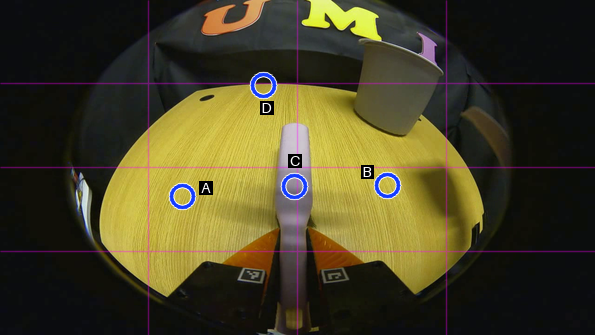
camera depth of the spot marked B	19.3 cm
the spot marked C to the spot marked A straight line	15.3 cm
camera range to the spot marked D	42.8 cm
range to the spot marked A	15.1 cm
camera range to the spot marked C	13.4 cm
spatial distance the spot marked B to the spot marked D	49.8 cm
